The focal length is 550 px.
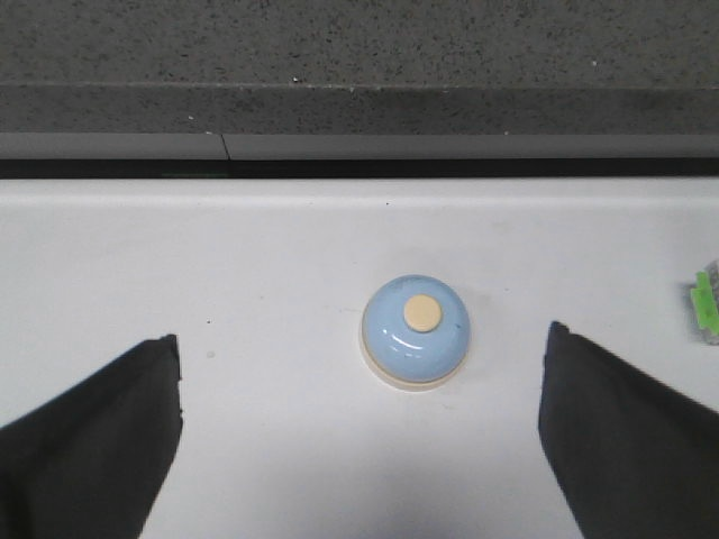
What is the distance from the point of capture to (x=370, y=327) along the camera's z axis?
0.298 metres

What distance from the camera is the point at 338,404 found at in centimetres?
30.9

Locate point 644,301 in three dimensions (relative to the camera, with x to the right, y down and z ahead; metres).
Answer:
(0.172, 0.035, 0.337)

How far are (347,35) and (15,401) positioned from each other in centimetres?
27.2

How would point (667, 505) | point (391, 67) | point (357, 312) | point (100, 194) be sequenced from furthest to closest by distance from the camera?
point (100, 194), point (357, 312), point (391, 67), point (667, 505)

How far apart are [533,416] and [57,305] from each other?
283 millimetres

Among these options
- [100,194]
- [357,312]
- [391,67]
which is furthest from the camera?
[100,194]

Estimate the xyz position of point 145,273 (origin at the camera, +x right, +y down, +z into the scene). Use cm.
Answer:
(-13.2, 1.8, 34.0)

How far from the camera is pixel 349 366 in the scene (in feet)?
1.044

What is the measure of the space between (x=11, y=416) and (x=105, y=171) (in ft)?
0.518

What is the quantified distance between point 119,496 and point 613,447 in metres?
0.079

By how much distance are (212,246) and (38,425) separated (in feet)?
0.909

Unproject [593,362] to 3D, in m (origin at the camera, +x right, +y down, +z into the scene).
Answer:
(0.041, 0.021, 0.098)

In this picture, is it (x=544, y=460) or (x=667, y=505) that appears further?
(x=544, y=460)

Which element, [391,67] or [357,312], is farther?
[357,312]

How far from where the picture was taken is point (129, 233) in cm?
35.2

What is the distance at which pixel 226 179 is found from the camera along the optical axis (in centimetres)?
37.3

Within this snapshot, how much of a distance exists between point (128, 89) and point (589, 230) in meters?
0.285

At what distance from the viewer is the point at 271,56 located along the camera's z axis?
291 millimetres

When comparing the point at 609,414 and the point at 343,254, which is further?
the point at 343,254

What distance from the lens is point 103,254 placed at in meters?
0.345

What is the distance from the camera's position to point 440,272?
345 millimetres

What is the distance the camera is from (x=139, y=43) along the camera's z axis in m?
0.293
